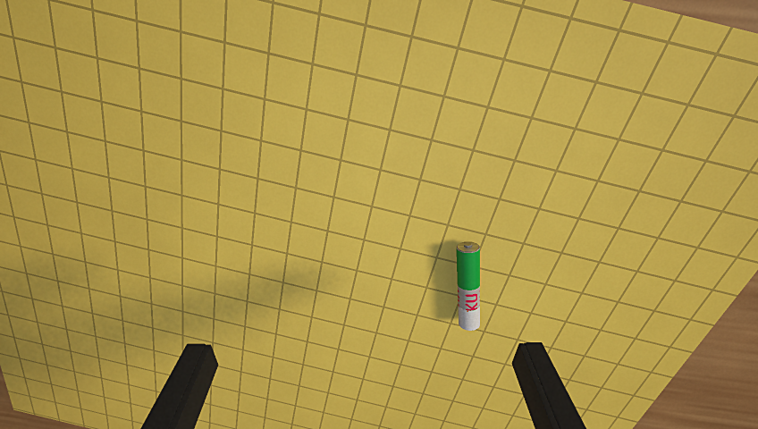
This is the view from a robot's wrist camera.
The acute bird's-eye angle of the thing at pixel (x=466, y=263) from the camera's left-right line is 84 degrees.
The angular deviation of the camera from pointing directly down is 25 degrees.
